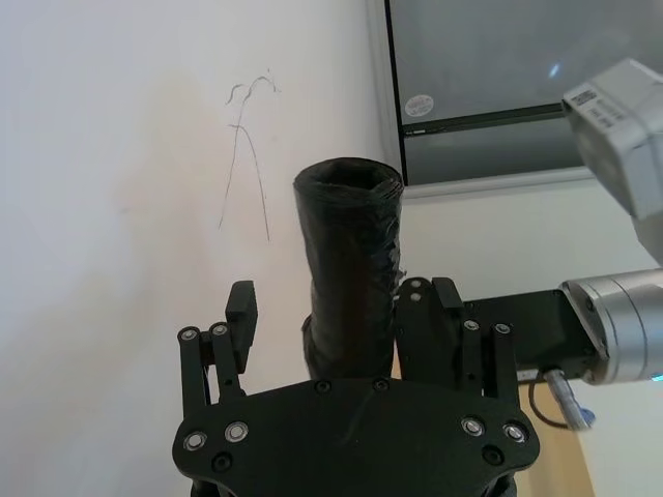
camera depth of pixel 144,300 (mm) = 219
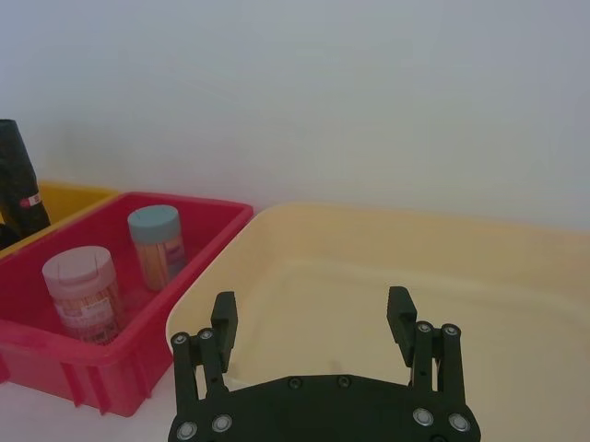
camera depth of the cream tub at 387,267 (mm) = 392
